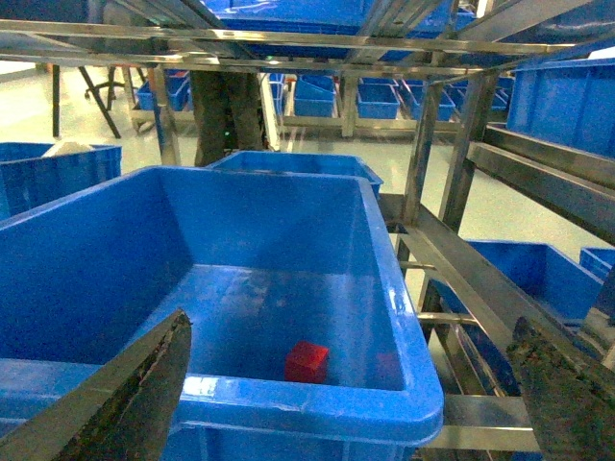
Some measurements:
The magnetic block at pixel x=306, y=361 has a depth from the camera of 382mm.
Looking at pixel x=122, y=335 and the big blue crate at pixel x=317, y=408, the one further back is pixel x=122, y=335.
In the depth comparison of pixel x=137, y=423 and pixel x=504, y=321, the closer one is pixel x=137, y=423.
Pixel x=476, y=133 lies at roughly 883mm from the camera.
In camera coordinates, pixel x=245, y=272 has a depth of 639mm.
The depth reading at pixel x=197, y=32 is 416mm.
